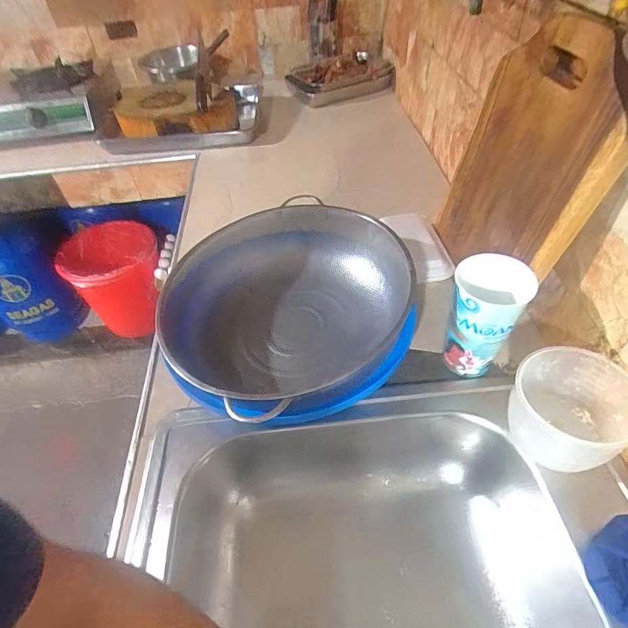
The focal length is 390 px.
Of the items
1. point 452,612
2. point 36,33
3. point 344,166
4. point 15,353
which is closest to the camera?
point 452,612

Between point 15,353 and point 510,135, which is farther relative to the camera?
point 15,353

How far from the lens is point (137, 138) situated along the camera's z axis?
1078mm

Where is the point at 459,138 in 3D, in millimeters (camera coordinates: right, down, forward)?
(295, -356, 800)

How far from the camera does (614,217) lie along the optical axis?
42.5 centimetres

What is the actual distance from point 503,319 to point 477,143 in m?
0.304

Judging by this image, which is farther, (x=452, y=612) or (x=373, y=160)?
(x=373, y=160)

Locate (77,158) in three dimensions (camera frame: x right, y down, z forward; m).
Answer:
(-0.630, -0.414, 1.052)

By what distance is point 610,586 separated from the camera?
0.357 m

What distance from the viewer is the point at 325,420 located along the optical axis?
51.2 centimetres

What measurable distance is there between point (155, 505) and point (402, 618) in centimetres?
33.2

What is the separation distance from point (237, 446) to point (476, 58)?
77.0 cm

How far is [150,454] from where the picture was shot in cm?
50.0

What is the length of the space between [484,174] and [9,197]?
47.74 inches

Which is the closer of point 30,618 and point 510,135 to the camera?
point 30,618

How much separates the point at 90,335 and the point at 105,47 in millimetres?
1100

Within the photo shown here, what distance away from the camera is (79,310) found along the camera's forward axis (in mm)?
1498

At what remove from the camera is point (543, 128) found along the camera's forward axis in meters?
0.470

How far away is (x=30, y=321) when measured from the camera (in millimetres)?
1496

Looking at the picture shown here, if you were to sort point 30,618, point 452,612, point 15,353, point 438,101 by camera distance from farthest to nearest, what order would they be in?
point 15,353
point 438,101
point 452,612
point 30,618

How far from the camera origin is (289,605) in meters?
0.490

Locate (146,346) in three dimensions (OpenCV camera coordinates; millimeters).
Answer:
(-699, 137, 1648)

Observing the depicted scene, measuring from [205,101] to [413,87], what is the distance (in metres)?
0.553
